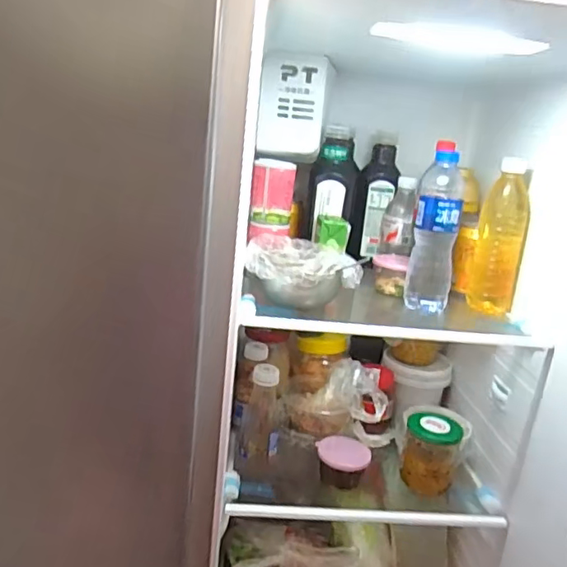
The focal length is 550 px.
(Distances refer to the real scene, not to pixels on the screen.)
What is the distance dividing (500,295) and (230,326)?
482mm

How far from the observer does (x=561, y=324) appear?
72.2cm

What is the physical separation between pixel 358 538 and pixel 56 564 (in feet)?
2.02

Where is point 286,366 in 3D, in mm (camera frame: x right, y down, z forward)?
(5, 154, 1018)

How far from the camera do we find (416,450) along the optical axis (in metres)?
0.82

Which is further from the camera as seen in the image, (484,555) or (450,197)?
(484,555)

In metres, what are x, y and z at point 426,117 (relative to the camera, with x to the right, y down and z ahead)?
(0.266, -0.309, 1.018)

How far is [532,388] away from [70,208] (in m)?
0.65

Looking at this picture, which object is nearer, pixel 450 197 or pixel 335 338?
pixel 450 197

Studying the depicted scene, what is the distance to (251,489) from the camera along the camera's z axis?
0.81 m

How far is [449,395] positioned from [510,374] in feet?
0.73

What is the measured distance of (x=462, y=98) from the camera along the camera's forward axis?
0.98 meters

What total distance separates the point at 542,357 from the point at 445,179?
0.28 meters

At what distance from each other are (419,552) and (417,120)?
2.515 feet

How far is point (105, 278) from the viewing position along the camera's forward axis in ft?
1.66

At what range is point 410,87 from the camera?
1.00 metres

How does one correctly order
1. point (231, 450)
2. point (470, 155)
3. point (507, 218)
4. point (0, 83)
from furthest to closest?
1. point (470, 155)
2. point (231, 450)
3. point (507, 218)
4. point (0, 83)

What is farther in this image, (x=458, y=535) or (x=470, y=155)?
(x=470, y=155)

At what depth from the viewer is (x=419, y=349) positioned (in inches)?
39.86

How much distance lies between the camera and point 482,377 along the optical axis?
0.91 m

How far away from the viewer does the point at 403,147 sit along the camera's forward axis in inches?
41.32

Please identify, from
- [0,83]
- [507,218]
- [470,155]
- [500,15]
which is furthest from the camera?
[470,155]

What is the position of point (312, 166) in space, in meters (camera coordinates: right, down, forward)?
(0.048, -0.194, 0.906)
